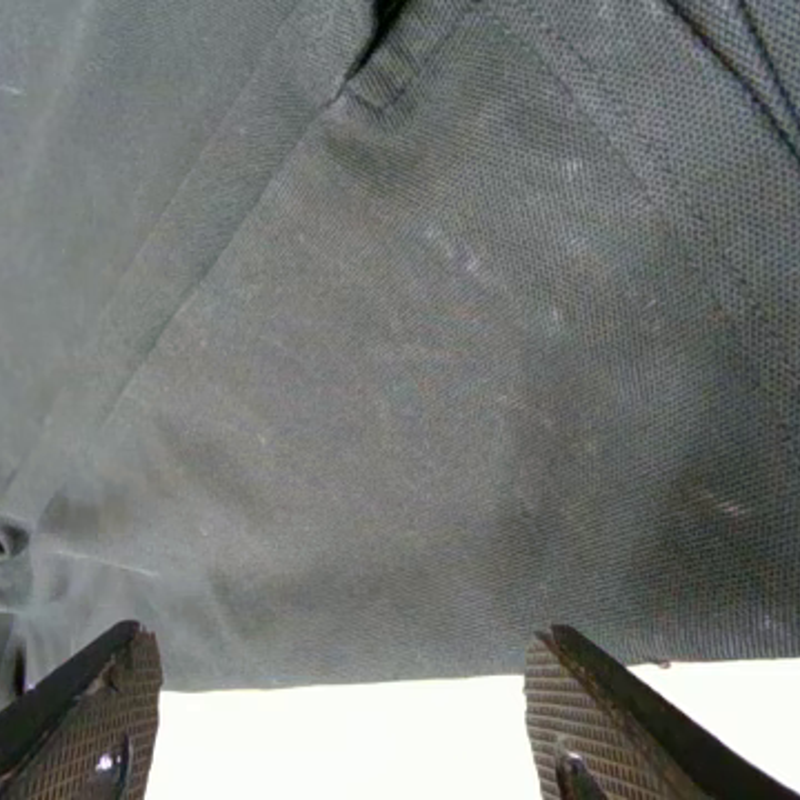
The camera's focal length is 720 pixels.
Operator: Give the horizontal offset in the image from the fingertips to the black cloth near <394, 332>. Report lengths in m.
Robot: right: 0.012m
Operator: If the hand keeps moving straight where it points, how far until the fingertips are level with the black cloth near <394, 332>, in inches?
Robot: 3.2in
